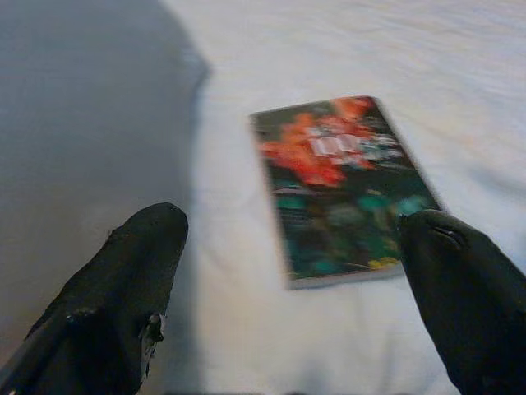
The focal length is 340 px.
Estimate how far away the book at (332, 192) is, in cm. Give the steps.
True size ≈ 13.9 cm
Edges: (274, 206), (417, 172)
Apparent size = √((417 − 274)² + (206 − 172)²) = 147 px
Depth = focal length × true size ÷ apparent size = 340 × 13.9 ÷ 147 = 32.1 cm
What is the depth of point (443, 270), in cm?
7.8
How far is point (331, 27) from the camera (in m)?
0.536
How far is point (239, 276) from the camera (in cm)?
26.6
